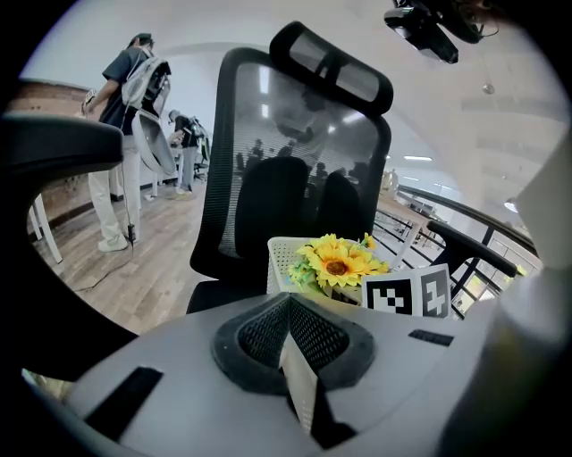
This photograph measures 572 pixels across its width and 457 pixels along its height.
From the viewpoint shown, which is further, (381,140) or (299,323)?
(381,140)

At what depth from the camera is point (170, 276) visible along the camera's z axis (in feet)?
2.144

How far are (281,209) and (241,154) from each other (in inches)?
5.85

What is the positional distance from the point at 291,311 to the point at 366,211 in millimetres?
380

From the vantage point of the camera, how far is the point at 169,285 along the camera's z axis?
1.973ft

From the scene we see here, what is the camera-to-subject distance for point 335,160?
31.5 centimetres

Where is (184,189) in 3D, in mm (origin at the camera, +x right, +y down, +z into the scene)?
(-1840, -675, 2014)

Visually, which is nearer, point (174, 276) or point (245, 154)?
point (245, 154)

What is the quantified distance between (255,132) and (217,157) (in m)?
0.095

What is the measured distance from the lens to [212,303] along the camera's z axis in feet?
0.863

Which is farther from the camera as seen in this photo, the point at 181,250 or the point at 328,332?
the point at 181,250

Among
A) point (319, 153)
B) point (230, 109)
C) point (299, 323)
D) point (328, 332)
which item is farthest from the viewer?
point (319, 153)

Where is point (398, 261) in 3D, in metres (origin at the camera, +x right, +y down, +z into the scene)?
(1.150, 0.362, 1.158)

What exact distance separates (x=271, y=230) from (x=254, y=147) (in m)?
0.192

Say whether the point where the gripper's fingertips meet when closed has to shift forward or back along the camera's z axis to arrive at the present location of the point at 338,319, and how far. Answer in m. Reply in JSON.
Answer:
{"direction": "back", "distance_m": 0.046}

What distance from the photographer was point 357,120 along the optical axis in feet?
0.960

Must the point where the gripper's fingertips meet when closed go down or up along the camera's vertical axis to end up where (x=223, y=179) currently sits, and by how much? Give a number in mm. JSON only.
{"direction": "up", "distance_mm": 154}

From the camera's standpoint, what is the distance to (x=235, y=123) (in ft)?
0.756

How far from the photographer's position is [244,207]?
0.293m

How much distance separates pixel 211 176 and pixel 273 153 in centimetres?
14.3

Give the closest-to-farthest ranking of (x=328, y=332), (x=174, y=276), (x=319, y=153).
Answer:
(x=328, y=332)
(x=319, y=153)
(x=174, y=276)

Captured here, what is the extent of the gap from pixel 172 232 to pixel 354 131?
146.6cm

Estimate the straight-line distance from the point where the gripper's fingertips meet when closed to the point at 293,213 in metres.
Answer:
0.232

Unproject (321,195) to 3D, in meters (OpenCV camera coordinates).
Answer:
(0.084, -0.080, 0.329)

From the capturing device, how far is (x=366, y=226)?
1.260 ft

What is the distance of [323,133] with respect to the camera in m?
0.288

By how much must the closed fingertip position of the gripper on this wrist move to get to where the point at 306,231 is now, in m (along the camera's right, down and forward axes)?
(0.039, -0.042, 0.238)
